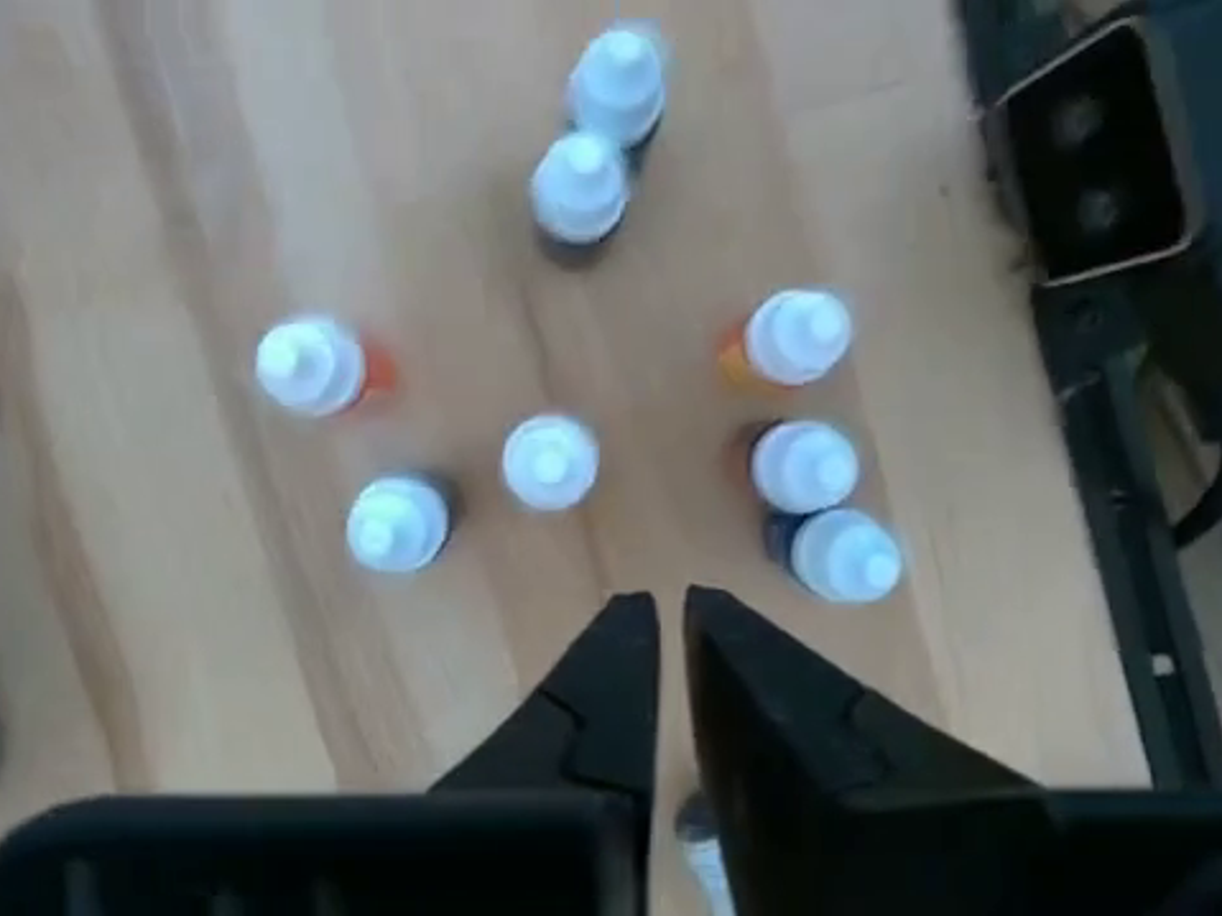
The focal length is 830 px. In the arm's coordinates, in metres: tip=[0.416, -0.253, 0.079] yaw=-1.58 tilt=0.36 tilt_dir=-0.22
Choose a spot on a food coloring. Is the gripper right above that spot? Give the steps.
Food coloring: pixel (547, 458)
Where the gripper would land: (604, 549)
Gap right in the image: about -0.014 m
Gap up in the image: about 0.021 m
Image right, in the arm's axes = (cos(yaw), sin(yaw)) = (cos(-1.58), sin(-1.58)) = (-0.009, -1.000)
Image up, in the arm's axes = (-sin(yaw), cos(yaw)) = (1.000, -0.009)
Move = gap right * image right + gap up * image up = -0.014 * (-0.009, -1.000) + 0.021 * (1.000, -0.009) = (0.021, 0.014) m
Goal = tip + move = (0.416, -0.253) + (0.021, 0.014) = (0.437, -0.239) m
Distance to move = sqrt(0.021^2 + 0.014^2) = 0.025 m
Lined up (within 0.02 m)? 0.025 >= 0.02, so no
